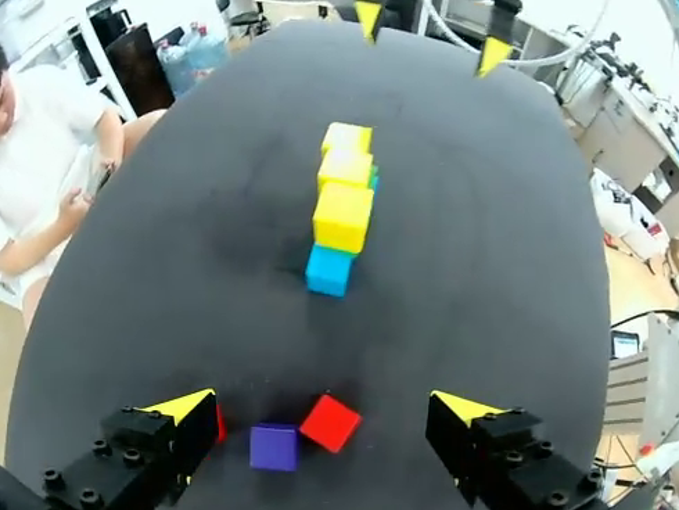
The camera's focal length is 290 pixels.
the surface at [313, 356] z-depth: 21.4 centimetres
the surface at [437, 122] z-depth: 35.9 centimetres
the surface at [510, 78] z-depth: 48.5 centimetres
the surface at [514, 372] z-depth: 21.2 centimetres
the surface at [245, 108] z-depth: 35.7 centimetres
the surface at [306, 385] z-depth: 20.3 centimetres
